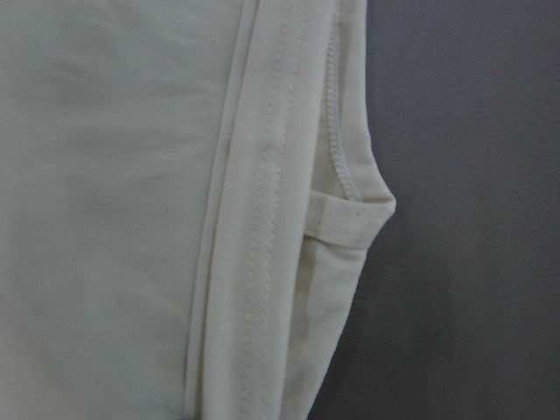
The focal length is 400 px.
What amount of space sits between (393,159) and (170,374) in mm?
116

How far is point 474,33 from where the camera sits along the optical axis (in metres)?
0.17

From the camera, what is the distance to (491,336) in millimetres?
157

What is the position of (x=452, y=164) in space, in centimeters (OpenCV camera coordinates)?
(7.0, -1.8, 16.4)

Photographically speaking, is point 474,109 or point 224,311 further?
point 474,109

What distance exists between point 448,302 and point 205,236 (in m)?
0.10

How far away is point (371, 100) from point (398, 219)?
0.05 metres

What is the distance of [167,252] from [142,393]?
49 mm

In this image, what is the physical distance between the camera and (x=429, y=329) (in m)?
0.16

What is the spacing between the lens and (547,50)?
0.570 feet

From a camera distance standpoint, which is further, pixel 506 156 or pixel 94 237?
pixel 506 156

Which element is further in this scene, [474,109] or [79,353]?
[474,109]

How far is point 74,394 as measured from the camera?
13.7 centimetres

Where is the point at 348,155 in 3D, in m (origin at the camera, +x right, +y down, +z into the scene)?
(0.026, -0.021, 0.158)

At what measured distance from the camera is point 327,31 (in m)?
0.16

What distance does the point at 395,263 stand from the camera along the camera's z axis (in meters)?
0.16

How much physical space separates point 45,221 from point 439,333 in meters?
0.15

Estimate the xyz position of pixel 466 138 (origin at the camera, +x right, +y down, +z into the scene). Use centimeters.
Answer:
(7.6, -2.9, 16.6)

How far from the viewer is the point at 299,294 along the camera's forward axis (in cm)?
14.8

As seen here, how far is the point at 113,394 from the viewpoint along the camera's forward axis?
13.8cm

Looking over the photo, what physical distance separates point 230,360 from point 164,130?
0.286ft
